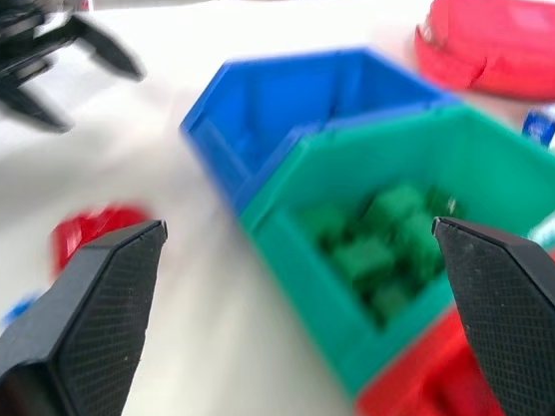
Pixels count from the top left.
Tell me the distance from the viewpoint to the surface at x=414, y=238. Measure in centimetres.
22.8 cm
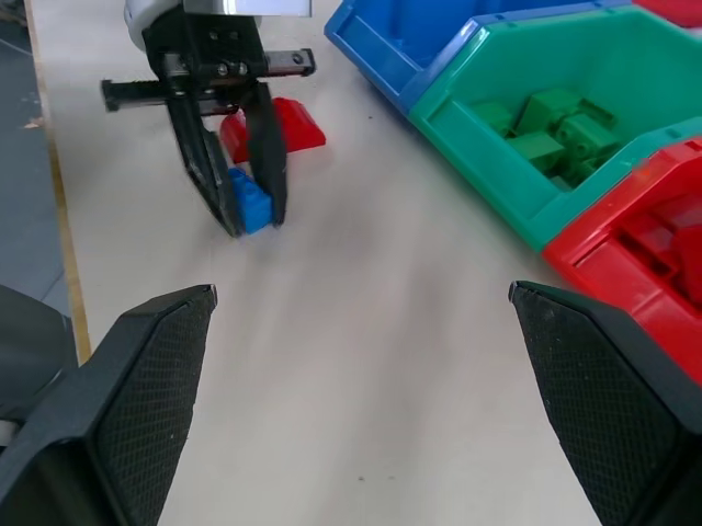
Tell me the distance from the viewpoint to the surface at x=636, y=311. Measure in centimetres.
18.7 cm
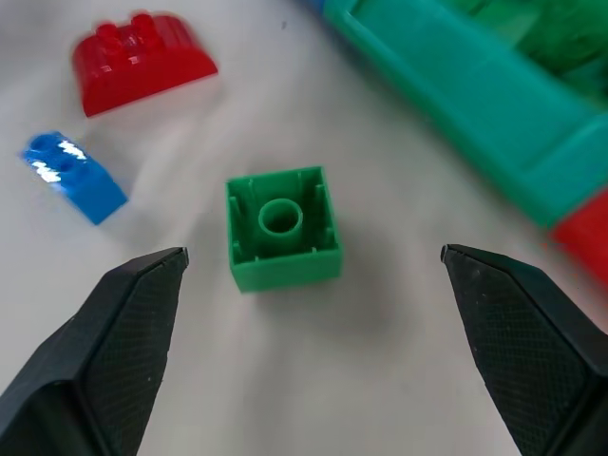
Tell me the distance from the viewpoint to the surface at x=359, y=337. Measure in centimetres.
11.3 cm
